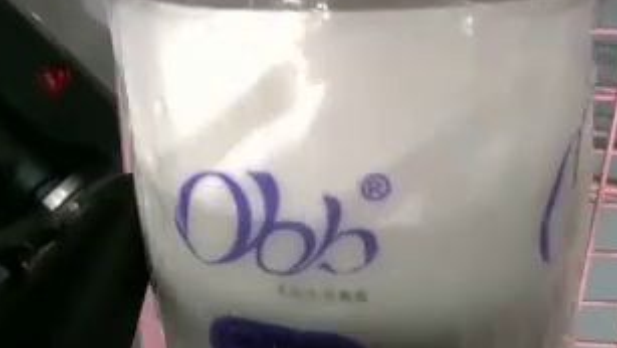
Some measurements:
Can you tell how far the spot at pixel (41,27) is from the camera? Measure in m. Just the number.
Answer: 0.640
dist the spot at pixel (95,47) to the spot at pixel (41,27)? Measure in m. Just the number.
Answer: 0.052
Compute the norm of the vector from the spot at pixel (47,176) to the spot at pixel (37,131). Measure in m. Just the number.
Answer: 0.045
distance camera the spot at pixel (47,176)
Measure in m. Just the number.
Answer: 0.698
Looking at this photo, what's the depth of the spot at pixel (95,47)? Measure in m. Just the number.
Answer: 0.638
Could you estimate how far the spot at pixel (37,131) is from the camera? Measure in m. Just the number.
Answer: 0.689
